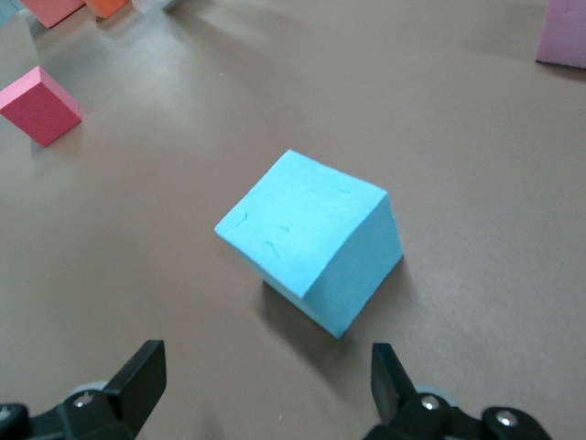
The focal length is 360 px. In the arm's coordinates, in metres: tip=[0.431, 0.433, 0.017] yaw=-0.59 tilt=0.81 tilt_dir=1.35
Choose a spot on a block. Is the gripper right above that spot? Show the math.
Block: at (314, 228)
Going straight down, the gripper lands at: (294, 365)
Offset right in the image ≈ 0.034 m
Offset up in the image ≈ 0.039 m
Image right, in the arm's axes = (cos(yaw), sin(yaw)) = (cos(-0.59), sin(-0.59)) = (0.831, -0.556)
Image up, in the arm's axes = (-sin(yaw), cos(yaw)) = (0.556, 0.831)
Move = offset right * image right + offset up * image up = 0.034 * (0.831, -0.556) + 0.039 * (0.556, 0.831) = (0.050, 0.014) m
New position = tip + move = (0.431, 0.433) + (0.050, 0.014) = (0.481, 0.447) m
Distance to move = sqrt(0.050^2 + 0.014^2) = 0.052 m
Lined up (within 0.02 m)? 0.052 >= 0.02, so no
